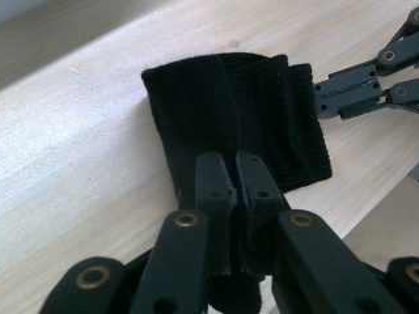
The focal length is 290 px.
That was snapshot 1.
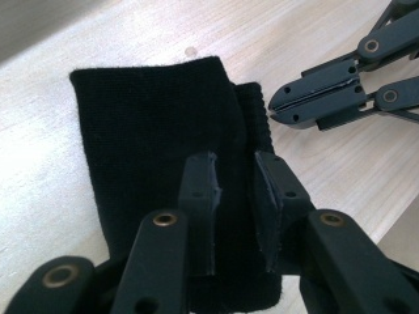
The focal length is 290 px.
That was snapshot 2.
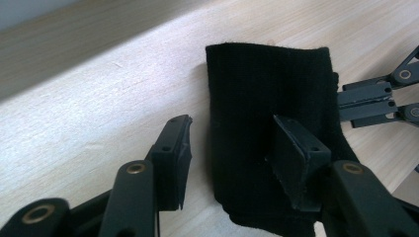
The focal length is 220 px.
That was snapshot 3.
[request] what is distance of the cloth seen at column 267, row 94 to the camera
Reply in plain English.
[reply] The estimated depth of the cloth seen at column 267, row 94 from the camera is 9.3 cm.
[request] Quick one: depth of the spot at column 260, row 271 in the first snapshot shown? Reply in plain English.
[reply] The depth of the spot at column 260, row 271 in the first snapshot shown is 7.9 cm.
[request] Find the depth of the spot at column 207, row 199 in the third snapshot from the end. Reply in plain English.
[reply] Judging by eye, the spot at column 207, row 199 in the third snapshot from the end is 7.4 cm from the camera.
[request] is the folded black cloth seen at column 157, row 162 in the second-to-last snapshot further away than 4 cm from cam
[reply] Yes.
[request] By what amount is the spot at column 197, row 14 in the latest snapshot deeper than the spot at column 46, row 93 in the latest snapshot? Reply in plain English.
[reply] Relative to the camera, the spot at column 197, row 14 in the latest snapshot is deeper than the spot at column 46, row 93 in the latest snapshot by 2.9 cm.
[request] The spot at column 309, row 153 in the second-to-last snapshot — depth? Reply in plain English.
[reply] The spot at column 309, row 153 in the second-to-last snapshot has a depth from the camera of 16.4 cm.
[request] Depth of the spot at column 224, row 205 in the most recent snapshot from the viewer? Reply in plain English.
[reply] The range from the camera to the spot at column 224, row 205 in the most recent snapshot is 9.9 cm.
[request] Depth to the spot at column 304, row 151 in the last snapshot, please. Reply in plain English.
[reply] The distance from the camera to the spot at column 304, row 151 in the last snapshot is 7.0 cm.
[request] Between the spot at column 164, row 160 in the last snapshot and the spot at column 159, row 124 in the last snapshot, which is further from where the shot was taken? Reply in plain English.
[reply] Comparing how far the spot at column 159, row 124 in the last snapshot and the spot at column 164, row 160 in the last snapshot are from the camera, the farther is the spot at column 159, row 124 in the last snapshot.
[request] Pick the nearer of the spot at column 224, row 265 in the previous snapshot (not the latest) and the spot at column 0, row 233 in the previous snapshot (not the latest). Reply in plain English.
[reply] Between the spot at column 224, row 265 in the previous snapshot (not the latest) and the spot at column 0, row 233 in the previous snapshot (not the latest), the lens is nearest to the spot at column 224, row 265 in the previous snapshot (not the latest).
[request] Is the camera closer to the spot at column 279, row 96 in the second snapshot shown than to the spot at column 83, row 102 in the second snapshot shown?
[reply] No.
